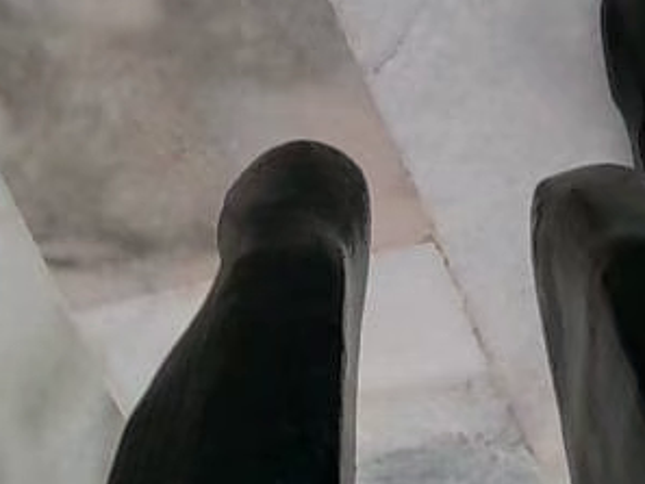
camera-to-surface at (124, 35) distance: 0.662 m
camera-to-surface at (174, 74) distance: 0.661 m
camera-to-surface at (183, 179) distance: 0.684 m
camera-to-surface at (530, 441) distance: 0.675 m
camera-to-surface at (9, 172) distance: 0.720 m
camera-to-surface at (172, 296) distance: 0.715 m
